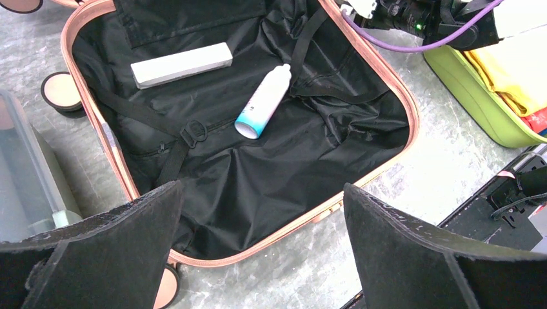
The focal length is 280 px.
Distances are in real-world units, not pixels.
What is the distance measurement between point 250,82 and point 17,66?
365mm

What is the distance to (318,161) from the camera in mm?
447

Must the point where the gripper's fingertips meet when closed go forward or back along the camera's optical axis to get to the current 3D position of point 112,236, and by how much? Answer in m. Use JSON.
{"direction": "back", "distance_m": 0.064}

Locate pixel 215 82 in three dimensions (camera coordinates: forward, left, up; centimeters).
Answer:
(47.8, 9.9, 12.6)

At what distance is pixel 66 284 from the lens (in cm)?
6.7

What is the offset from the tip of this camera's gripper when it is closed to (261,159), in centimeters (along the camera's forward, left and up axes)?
(27.5, 1.1, 1.2)

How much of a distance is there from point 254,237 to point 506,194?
1.688 feet

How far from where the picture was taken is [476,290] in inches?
2.12

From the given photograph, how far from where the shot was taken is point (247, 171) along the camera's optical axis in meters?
0.404

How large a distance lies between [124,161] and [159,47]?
242 millimetres

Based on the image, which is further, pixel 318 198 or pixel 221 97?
pixel 221 97

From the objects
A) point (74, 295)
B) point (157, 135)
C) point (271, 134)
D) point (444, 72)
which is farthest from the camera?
point (444, 72)

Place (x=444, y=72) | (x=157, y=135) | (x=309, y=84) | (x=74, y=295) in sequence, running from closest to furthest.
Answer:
(x=74, y=295) < (x=157, y=135) < (x=309, y=84) < (x=444, y=72)

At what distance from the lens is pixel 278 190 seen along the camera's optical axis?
1.290ft

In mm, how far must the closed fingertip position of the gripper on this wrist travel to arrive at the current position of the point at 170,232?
50

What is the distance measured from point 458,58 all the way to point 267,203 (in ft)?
1.652

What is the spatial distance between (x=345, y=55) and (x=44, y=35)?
20.23 inches

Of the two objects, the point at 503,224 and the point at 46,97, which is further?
the point at 503,224

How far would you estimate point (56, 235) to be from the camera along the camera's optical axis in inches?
3.10

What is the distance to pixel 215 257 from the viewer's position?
0.287m

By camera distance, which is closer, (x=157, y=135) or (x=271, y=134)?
(x=157, y=135)

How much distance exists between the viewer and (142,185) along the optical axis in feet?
1.136

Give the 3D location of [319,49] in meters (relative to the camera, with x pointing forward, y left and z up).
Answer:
(0.521, -0.088, 0.200)

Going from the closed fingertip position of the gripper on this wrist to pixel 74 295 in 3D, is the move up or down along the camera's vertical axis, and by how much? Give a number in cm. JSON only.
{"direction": "down", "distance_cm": 1.8}

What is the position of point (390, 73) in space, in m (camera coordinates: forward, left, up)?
(0.444, -0.189, 0.134)

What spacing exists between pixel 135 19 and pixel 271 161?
29.6cm

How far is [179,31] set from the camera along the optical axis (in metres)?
0.461
